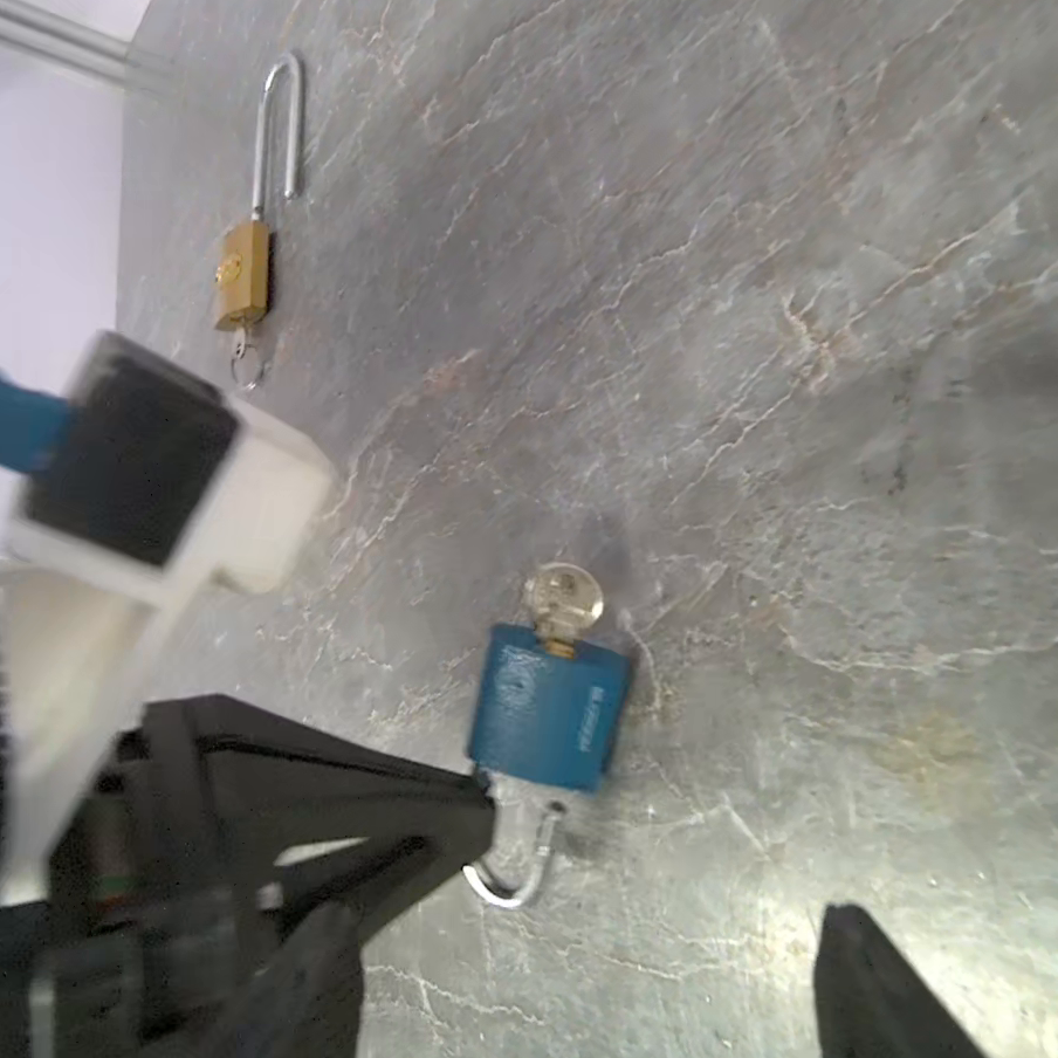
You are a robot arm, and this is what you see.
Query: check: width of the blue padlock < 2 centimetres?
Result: no
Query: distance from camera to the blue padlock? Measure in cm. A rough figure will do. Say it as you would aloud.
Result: twenty centimetres
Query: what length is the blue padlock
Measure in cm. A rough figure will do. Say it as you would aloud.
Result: six centimetres
